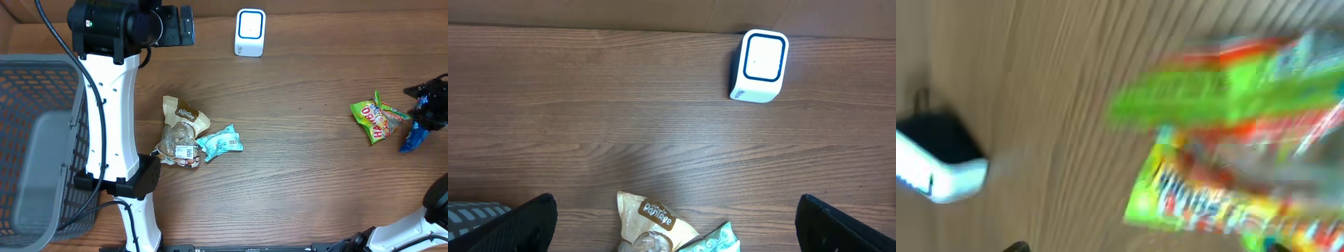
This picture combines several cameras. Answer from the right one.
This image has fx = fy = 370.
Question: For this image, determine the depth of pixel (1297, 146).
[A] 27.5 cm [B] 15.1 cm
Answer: [B] 15.1 cm

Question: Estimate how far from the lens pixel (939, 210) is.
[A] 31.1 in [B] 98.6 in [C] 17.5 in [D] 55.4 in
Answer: [A] 31.1 in

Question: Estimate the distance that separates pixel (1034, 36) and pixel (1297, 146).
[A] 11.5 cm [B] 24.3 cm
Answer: [B] 24.3 cm

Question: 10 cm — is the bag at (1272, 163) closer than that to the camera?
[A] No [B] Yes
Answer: [A] No

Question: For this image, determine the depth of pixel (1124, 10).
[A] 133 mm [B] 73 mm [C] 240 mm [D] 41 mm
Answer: [C] 240 mm

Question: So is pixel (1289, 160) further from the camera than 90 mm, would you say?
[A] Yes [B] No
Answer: [A] Yes

